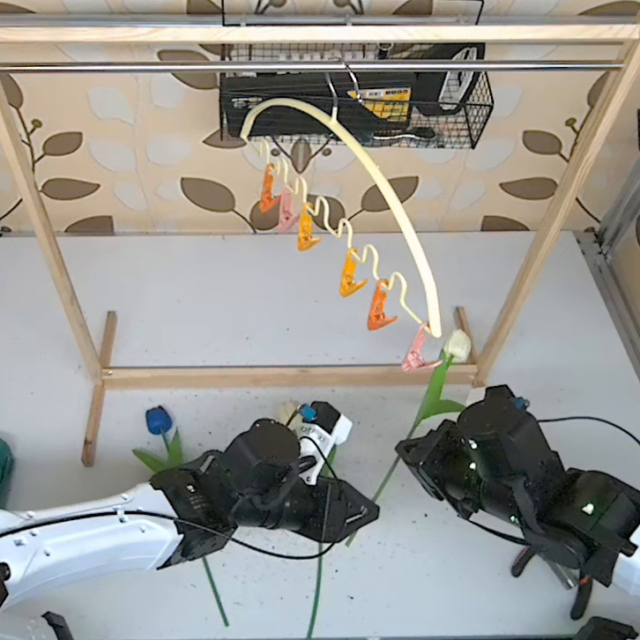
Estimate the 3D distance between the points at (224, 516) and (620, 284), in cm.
94.7
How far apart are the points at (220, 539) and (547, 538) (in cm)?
29.2
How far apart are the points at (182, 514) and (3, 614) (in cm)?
17.2
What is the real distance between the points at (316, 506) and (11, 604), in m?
0.33
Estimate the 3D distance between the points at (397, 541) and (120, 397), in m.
0.46
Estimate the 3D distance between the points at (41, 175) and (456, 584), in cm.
92.6
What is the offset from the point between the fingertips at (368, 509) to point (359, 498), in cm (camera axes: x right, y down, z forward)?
-1.7, -2.3, -3.6
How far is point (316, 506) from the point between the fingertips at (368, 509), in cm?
10.4
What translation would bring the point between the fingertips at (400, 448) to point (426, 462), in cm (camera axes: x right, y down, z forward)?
0.3, -1.0, -11.1
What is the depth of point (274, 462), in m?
0.62
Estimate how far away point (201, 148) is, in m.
1.11
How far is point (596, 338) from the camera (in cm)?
108.9
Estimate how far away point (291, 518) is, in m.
0.69
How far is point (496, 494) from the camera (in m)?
0.62
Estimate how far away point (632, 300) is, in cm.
119.2
